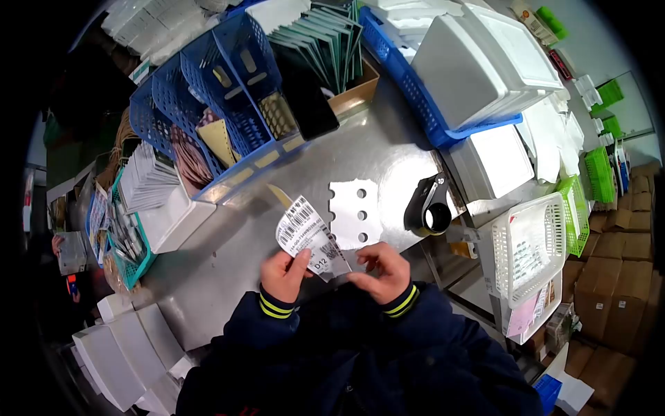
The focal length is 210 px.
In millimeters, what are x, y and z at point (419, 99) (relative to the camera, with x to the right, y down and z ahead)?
(211, -348, 504)

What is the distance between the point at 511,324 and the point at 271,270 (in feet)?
2.303

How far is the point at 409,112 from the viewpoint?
1.886 ft

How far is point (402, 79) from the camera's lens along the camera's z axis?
519mm

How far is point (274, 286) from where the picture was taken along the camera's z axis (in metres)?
0.287

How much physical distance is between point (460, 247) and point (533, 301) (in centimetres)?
74.4

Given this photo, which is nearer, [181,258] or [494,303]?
[181,258]

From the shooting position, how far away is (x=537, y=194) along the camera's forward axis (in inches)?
23.15

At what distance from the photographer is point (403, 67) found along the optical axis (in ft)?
1.567

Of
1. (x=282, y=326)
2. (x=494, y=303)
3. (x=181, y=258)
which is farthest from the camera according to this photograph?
(x=494, y=303)

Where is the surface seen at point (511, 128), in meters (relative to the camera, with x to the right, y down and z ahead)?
(0.506, -0.285, 0.452)

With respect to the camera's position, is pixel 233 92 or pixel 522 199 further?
pixel 522 199

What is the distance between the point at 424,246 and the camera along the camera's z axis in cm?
113.1

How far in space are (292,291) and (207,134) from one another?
0.403 m

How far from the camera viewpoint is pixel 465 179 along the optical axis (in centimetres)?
54.5

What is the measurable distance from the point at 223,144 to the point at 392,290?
457 mm

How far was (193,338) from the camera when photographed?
1.667ft

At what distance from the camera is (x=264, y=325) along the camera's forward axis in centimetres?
25.5

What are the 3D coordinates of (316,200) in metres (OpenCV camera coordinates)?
(-0.075, -0.055, 0.542)

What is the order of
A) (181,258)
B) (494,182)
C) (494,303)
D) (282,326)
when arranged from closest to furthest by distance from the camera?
(282,326), (494,182), (181,258), (494,303)

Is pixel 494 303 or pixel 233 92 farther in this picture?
pixel 494 303

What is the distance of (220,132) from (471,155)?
621mm

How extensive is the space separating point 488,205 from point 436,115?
0.333 m
